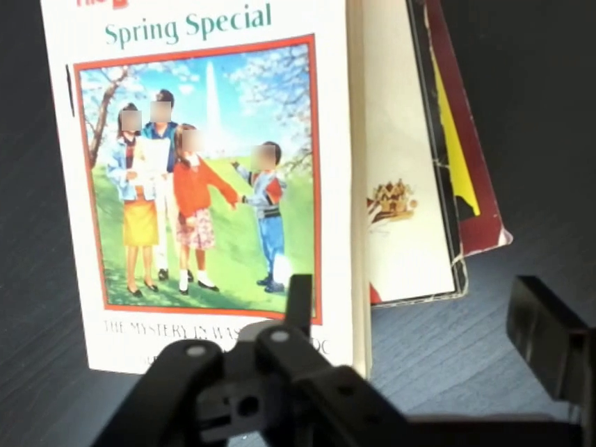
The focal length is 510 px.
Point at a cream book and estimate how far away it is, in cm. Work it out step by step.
Location: (212, 143)
Edges: (66, 190), (366, 184)
Span in pixels = √((366 − 66)² + (190 − 184)²) = 300 px
Actual span ≈ 14.8 cm
Depth = focal length × actual span / span in pixels = 510 × 14.8 / 300 = 25.2 cm
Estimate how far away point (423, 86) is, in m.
0.227
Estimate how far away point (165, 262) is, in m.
0.246
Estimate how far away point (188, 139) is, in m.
0.235
